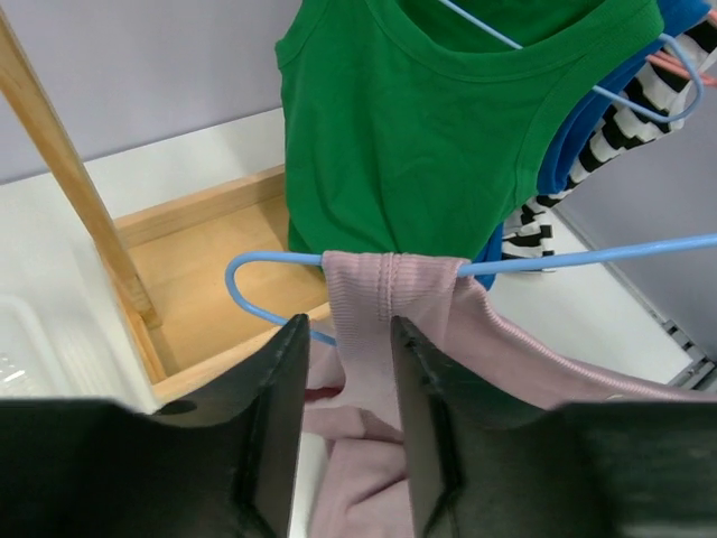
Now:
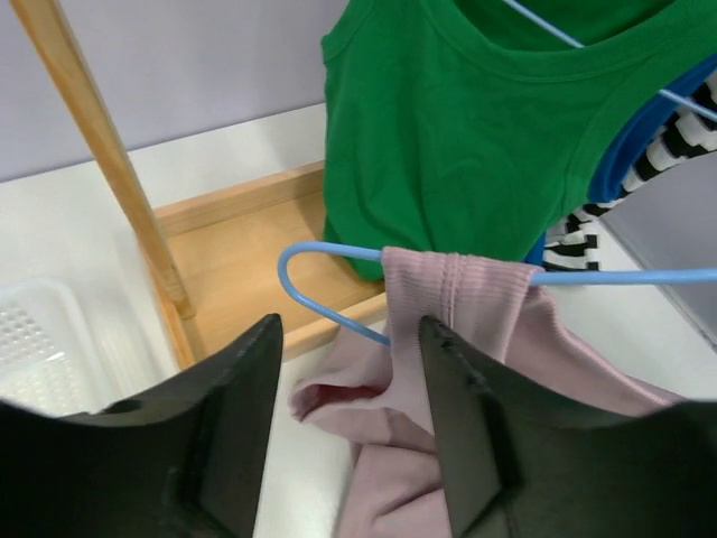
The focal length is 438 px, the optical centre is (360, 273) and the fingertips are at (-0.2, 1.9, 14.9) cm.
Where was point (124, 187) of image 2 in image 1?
[82, 197]
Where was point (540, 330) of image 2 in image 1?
[479, 319]
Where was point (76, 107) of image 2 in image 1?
[27, 117]
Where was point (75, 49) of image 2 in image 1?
[23, 60]
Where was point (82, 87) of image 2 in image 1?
[32, 97]
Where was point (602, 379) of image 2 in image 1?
[539, 361]
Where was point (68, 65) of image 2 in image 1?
[17, 75]
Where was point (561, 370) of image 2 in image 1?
[504, 356]
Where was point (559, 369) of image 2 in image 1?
[501, 355]
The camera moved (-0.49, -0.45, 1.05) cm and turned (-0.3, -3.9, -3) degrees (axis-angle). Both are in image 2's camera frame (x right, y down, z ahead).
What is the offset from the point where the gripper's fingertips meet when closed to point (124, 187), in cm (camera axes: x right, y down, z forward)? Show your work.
In image 1: (82, 197)
Lens distortion: small
Without the rotation = (82, 197) rotated by (0.3, 3.9, 3) degrees = (126, 185)
Disparity in x = 126 - 124 = 2 px, too small to triangulate
Depth by eye ≈ 30.5 cm
Right of the camera ≈ -16.6 cm
Down from the camera ≈ -6.0 cm
Offset = (right, down, depth) - fingertips = (-16.6, -6.0, 30.5) - (-0.2, 1.9, 14.9) = (-16.4, -7.9, 15.6) cm
Between the fingers? no
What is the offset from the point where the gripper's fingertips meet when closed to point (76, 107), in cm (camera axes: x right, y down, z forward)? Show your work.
In image 1: (27, 117)
Lens distortion: small
Without the rotation = (27, 117) rotated by (0.3, 3.9, 3) degrees = (79, 106)
Disparity in x = 79 - 76 = 3 px, too small to triangulate
Depth by eye ≈ 23.7 cm
Right of the camera ≈ -15.6 cm
Down from the camera ≈ -9.1 cm
Offset = (right, down, depth) - fingertips = (-15.6, -9.1, 23.7) - (-0.2, 1.9, 14.9) = (-15.4, -11.0, 8.8) cm
Between the fingers? no
